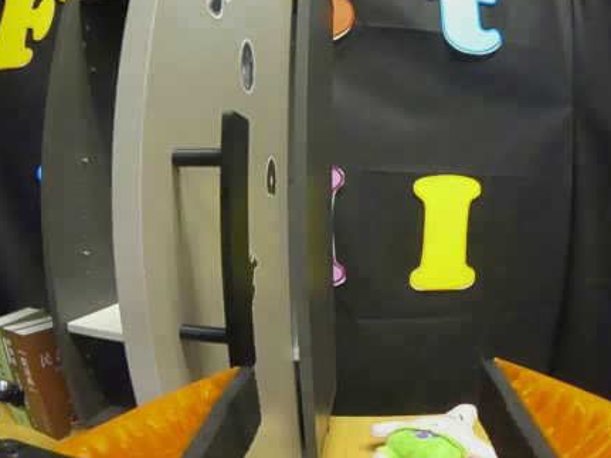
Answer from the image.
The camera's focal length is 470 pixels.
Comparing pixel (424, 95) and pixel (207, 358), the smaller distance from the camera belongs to pixel (207, 358).
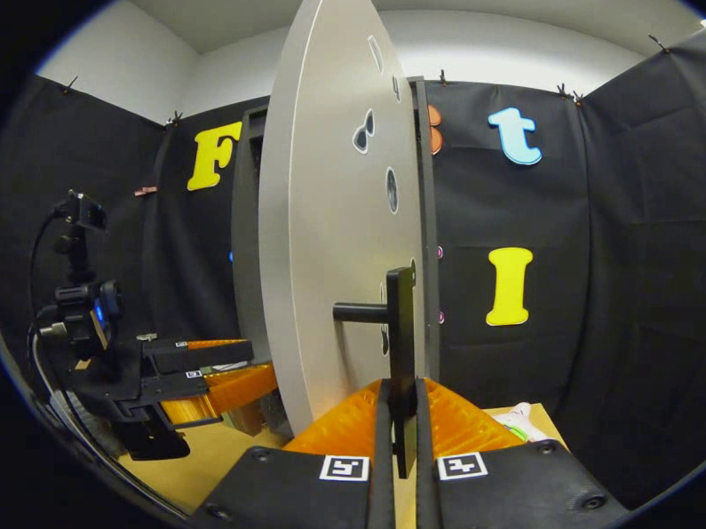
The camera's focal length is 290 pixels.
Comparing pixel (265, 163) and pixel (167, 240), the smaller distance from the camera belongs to pixel (265, 163).
